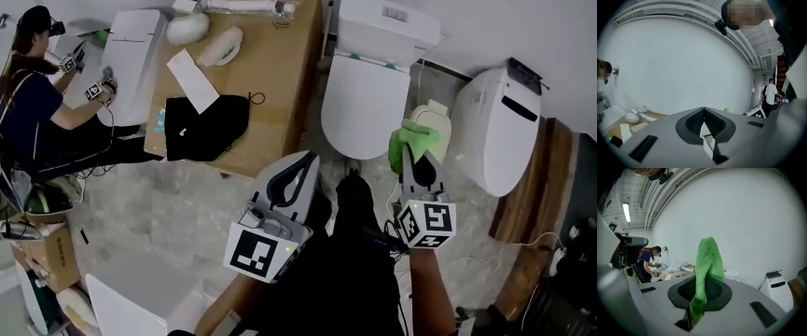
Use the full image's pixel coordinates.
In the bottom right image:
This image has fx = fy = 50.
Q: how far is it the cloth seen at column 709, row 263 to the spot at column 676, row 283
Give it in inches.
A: 2.7
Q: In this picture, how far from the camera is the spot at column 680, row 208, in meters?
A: 0.863
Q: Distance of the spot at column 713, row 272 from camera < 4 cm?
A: no
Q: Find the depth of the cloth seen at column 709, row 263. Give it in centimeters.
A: 10.2
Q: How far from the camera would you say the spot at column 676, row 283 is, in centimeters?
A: 6.0
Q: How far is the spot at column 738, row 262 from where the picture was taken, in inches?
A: 21.8
